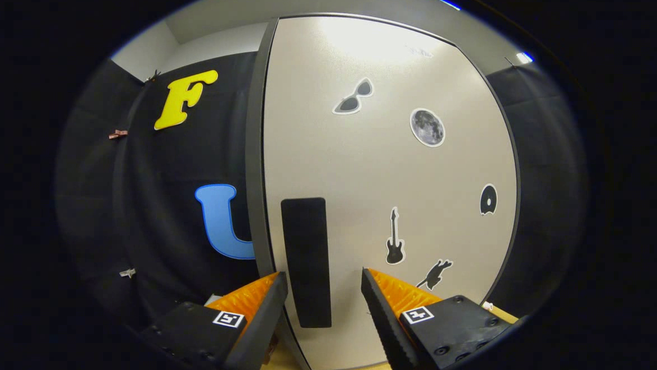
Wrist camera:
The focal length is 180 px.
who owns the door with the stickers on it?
i can't tell who owns it from the photo.

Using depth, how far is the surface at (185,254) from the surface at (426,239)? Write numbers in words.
eight hundred thirty-four millimetres

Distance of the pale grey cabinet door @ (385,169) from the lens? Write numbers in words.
one hundred fifty-seven millimetres

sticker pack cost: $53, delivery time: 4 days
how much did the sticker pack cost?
$53

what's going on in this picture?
a gripper with orange fingers is in front of a pale door decorated with stickers, with black cloth and big colourful letters off to the left.

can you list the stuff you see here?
there's a pale door with a black strip and several stickers, black cloth, a yellow letter f, a blue letter u, a few clips and a gripper with orange fingers.

